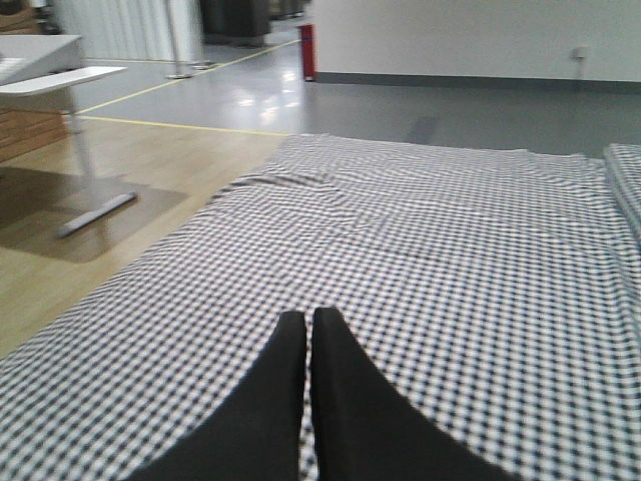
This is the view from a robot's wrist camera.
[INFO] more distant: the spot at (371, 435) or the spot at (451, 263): spot at (451, 263)
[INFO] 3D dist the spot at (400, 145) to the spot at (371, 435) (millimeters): 1652
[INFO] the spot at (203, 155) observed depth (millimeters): 3222
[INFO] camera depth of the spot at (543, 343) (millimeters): 775
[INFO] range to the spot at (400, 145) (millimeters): 1670
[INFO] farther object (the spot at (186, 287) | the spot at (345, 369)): spot at (186, 287)
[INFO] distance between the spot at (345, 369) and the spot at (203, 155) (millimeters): 3239
